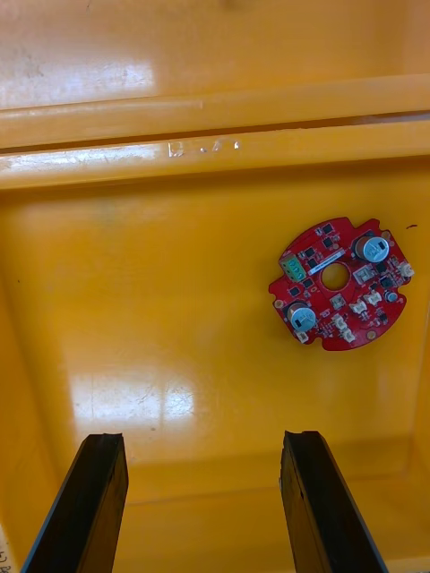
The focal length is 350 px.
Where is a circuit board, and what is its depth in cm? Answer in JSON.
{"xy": [371, 299], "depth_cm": 23.3}
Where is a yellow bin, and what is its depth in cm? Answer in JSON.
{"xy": [148, 200], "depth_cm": 22.4}
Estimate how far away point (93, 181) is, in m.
0.159
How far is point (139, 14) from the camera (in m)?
0.193
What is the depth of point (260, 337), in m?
0.259
